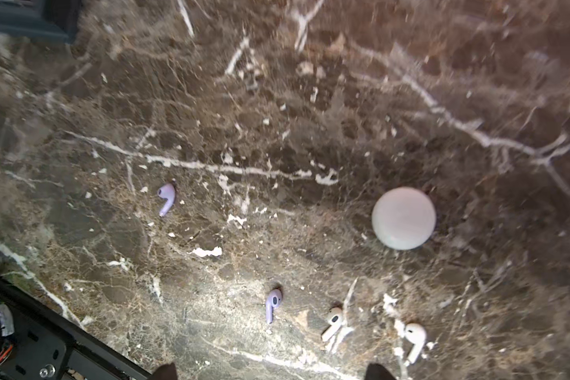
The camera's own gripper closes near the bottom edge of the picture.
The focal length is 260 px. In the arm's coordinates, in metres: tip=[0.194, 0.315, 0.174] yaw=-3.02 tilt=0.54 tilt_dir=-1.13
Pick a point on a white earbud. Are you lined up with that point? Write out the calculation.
White earbud: at (413, 329)
Spot straight below the gripper: (300, 291)
Error right in the picture ≈ 0.099 m
Error up in the picture ≈ -0.025 m
Picture right, in the arm's axes = (cos(yaw), sin(yaw)) = (cos(-3.02), sin(-3.02)) = (-0.993, -0.121)
Picture up, in the arm's axes = (-sin(yaw), cos(yaw)) = (0.121, -0.993)
Move = error right * picture right + error up * picture up = 0.099 * (-0.993, -0.121) + (-0.025) * (0.121, -0.993) = (-0.101, 0.013) m
Goal = tip + move = (0.194, 0.315) + (-0.101, 0.013) = (0.093, 0.328) m
Distance to move = sqrt((-0.101)^2 + 0.013^2) = 0.102 m
Lined up (within 0.02 m)? 0.102 >= 0.02, so no
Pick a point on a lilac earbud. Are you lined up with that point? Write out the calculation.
Lilac earbud: at (275, 296)
Spot straight below the gripper: (300, 291)
Error right in the picture ≈ -0.023 m
Error up in the picture ≈ -0.004 m
Picture right, in the arm's axes = (cos(yaw), sin(yaw)) = (cos(-3.02), sin(-3.02)) = (-0.993, -0.121)
Picture up, in the arm's axes = (-sin(yaw), cos(yaw)) = (0.121, -0.993)
Move = error right * picture right + error up * picture up = -0.023 * (-0.993, -0.121) + (-0.004) * (0.121, -0.993) = (0.022, 0.007) m
Goal = tip + move = (0.194, 0.315) + (0.022, 0.007) = (0.216, 0.322) m
Distance to move = sqrt(0.022^2 + 0.007^2) = 0.023 m
Lined up (within 0.02 m)? 0.023 >= 0.02, so no
